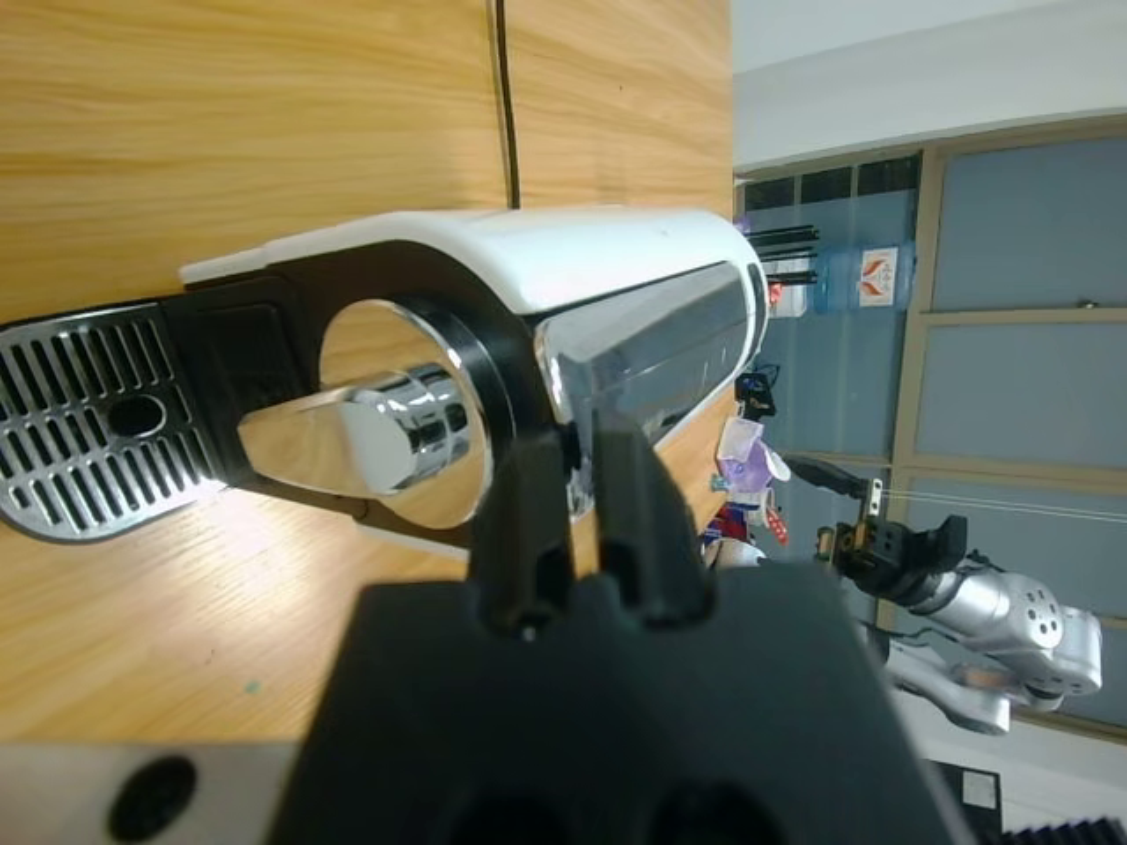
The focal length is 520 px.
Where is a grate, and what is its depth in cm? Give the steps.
Pixel: (103, 444)
Edge pixels: (79, 316), (114, 533)
Size in pixels = √((114 − 79)² + (533 − 316)²) = 220 px
Real size ≈ 8.4 cm
Distance = focal length × real size ÷ size in pixels = 520 × 8.4 ÷ 220 = 19.9 cm
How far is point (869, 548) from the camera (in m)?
0.445
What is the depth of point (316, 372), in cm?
17.4
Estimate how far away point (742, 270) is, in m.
0.238
